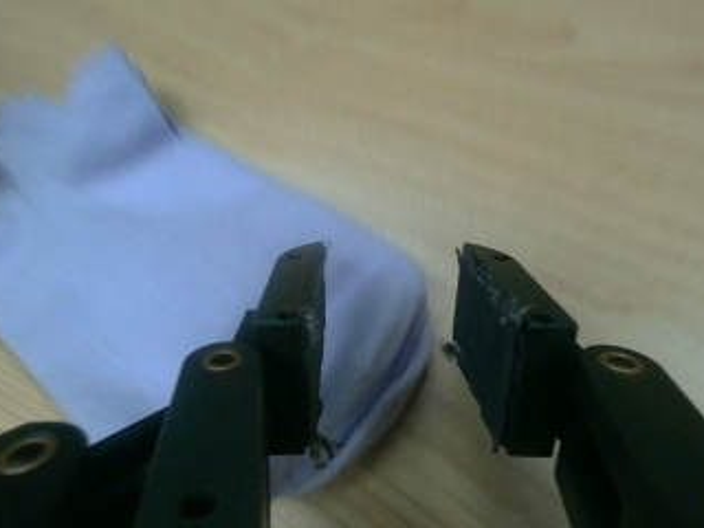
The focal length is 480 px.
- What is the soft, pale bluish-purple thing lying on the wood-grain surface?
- It is a piece of fabric, such as a cloth.
- What's the distance to point [181, 214] from the camera position?
- 15.3 cm
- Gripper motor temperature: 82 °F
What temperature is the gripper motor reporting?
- 82 °F
- Going by depth from the camera, is point [496, 267] the nearer one relative to point [641, 205]? (yes/no)
- Yes
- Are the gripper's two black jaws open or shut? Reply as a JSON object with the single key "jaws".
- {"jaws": "open"}
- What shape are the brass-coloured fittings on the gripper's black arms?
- Round, like rings
- Depth comparison between the spot @ [210, 287] and point [388, 185]: which is farther?
- Point [388, 185]
- Depth check: which is nearer the camera, point [18, 157] or point [573, 210]?
- Point [573, 210]
